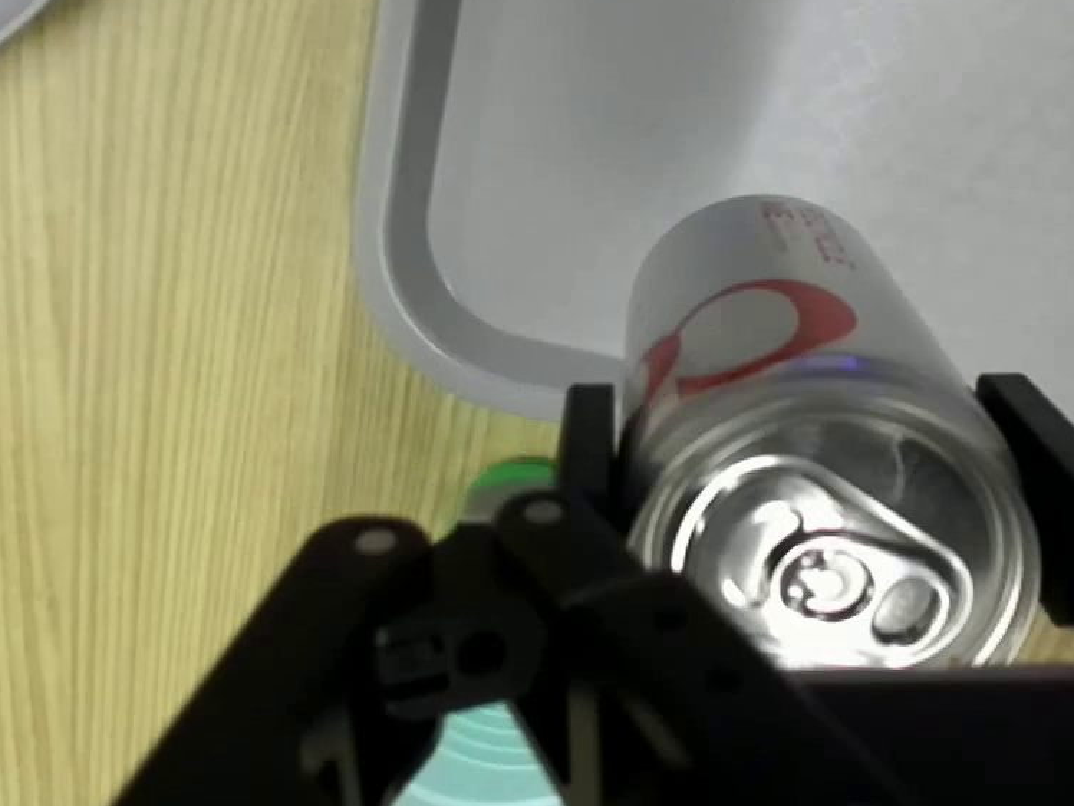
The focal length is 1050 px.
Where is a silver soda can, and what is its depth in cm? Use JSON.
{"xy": [820, 484], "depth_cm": 13.5}
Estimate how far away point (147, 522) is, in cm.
37.7
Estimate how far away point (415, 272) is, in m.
0.323
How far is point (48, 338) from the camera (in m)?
0.348
